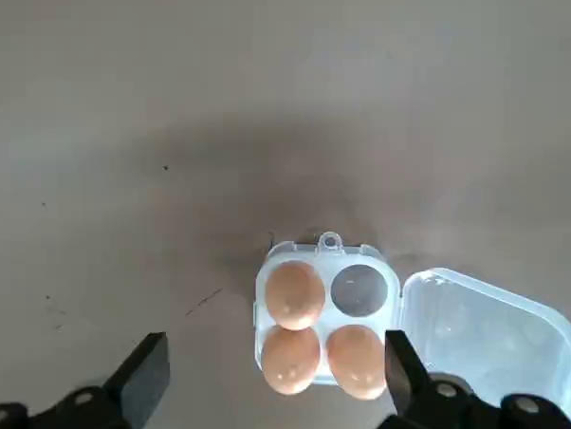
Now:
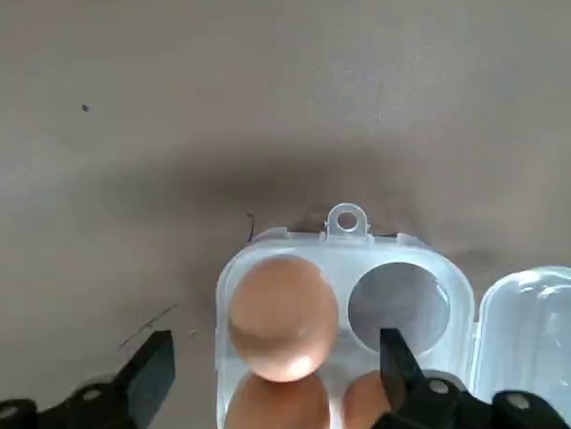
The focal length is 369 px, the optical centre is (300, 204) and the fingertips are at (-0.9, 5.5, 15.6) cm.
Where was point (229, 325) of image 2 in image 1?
[264, 301]
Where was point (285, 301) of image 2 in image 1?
[295, 288]
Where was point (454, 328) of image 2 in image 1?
[390, 301]
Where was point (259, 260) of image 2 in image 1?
[279, 264]
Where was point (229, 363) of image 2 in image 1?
[263, 321]
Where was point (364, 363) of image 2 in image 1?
[340, 322]
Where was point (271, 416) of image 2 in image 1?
[289, 352]
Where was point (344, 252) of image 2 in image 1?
[329, 259]
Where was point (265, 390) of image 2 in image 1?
[285, 336]
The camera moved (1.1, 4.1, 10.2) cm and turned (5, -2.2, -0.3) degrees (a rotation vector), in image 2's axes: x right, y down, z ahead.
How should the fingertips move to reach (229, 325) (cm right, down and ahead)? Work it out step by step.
Same point in image 1: (264, 301)
Lens distortion: small
With the camera's turn undone = (264, 301) rotated by (-5, 2.2, 0.3) degrees = (277, 336)
Disparity in x = 277 − 229 = 48 px
Pixels from centre = 277 − 300 = -23 px
Depth = (focal length × move right − pixels from centre × move ahead) / disparity = (369 × 1.1 − (-23) × 10.2) / 48 = (405.9 − (-234.6)) / 48 = 640.5 / 48 = 13.3 cm
Right of the camera = (x − centre x) × depth / focal length = (229 − 300) × 13.3 / 369 = -2.6 cm
Down from the camera = (y − centre y) × depth / focal length = (325 − 204) × 13.3 / 369 = 4.4 cm
Offset = (right, down, depth) − fingertips = (-2.6, 4.4, 13.3) − (-0.9, 5.5, 15.6) = (-1.7, -1.1, -2.3) cm
If I closed now, would that point be between the fingertips? maybe
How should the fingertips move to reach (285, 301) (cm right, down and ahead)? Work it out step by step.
Same point in image 1: (295, 288)
Lens distortion: small
With the camera's turn undone = (295, 288) rotated by (-5, 2.2, 0.3) degrees = (309, 323)
Disparity in x = 309 − 285 = 24 px
Pixels from centre = 309 − 300 = 9 px
Depth = (focal length × move right − pixels from centre × move ahead) / disparity = (369 × 1.1 − 9 × 10.2) / 24 = (405.9 − 91.8) / 24 = 314.1 / 24 = 13.1 cm
Right of the camera = (x − centre x) × depth / focal length = (285 − 300) × 13.1 / 369 = -0.5 cm
Down from the camera = (y − centre y) × depth / focal length = (301 − 204) × 13.1 / 369 = 3.4 cm
Offset = (right, down, depth) − fingertips = (-0.5, 3.4, 13.1) − (-0.9, 5.5, 15.6) = (0.4, -2.1, -2.5) cm
If I closed now, would that point be between the fingertips? no
